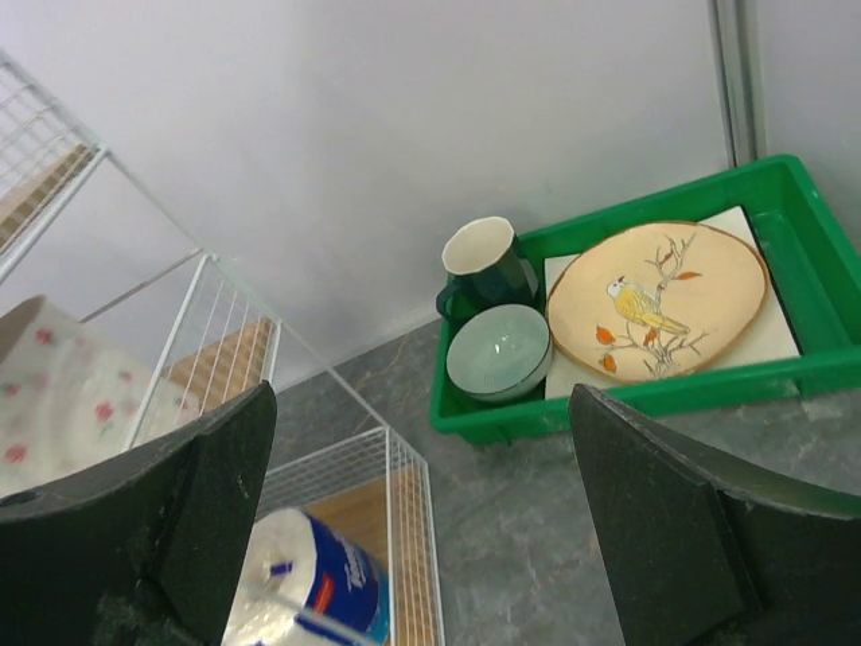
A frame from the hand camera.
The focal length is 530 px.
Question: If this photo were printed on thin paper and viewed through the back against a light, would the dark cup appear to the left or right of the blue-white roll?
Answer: left

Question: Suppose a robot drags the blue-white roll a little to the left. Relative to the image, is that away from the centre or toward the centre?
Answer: away from the centre

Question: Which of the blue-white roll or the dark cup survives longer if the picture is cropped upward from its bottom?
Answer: the dark cup

